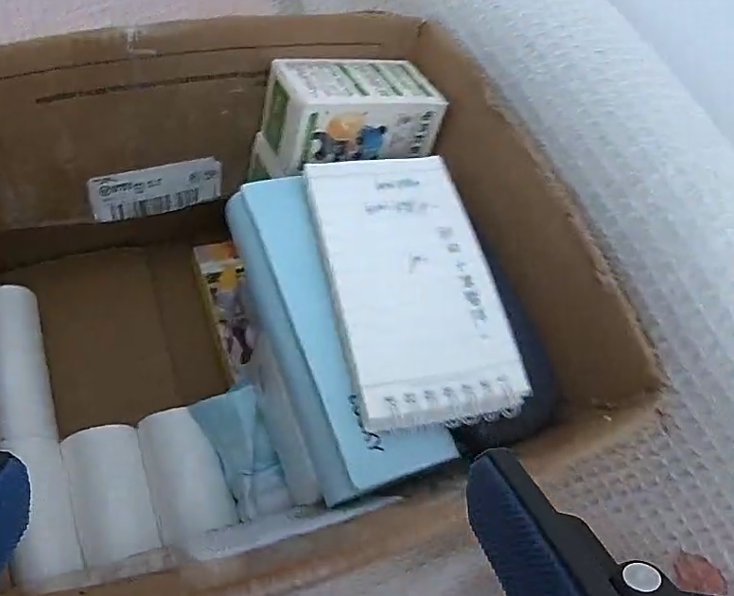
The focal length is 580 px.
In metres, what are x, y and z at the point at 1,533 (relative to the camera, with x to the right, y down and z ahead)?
(-0.064, 0.044, 0.085)

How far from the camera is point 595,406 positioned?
0.253 metres

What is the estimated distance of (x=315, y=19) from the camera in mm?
285

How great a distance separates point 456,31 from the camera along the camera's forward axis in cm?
32.2

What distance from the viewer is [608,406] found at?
24.7cm

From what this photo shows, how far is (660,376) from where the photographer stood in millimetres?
227

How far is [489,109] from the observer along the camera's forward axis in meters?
0.291

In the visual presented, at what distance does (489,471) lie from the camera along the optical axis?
0.346 ft

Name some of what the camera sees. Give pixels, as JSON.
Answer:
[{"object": "cardboard box", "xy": [573, 258]}]

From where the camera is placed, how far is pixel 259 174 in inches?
13.22
